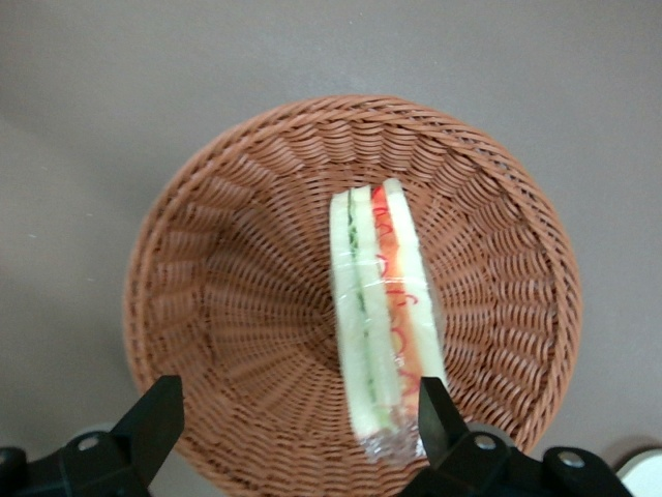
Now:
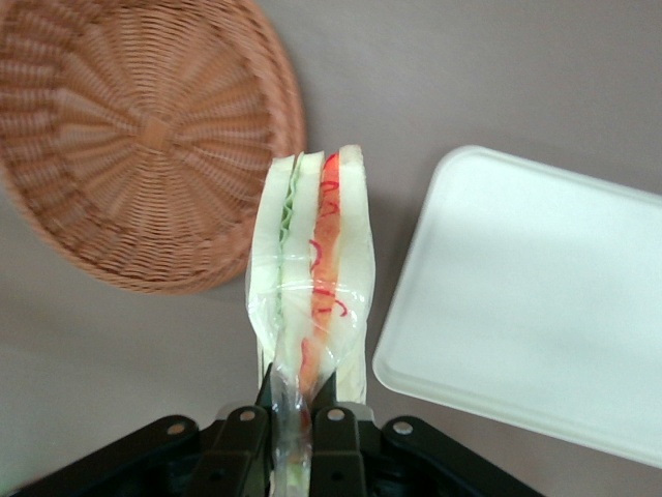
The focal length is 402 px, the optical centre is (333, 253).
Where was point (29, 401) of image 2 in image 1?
out of view
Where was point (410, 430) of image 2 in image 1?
on the gripper
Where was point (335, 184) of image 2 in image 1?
moved
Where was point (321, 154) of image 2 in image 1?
moved
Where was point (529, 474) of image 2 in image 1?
out of view
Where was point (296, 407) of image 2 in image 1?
moved
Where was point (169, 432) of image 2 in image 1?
on the gripper
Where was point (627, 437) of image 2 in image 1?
out of view
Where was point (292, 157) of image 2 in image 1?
moved
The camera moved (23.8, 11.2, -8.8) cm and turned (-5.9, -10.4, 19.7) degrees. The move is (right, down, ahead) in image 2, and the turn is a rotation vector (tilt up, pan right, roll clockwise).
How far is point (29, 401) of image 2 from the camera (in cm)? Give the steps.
In image 1: out of view, so can't triangulate
Depth ~ 51.1 cm
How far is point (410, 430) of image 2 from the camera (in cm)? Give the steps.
In image 1: it moves with the camera, so can't triangulate
Depth ~ 10.6 cm
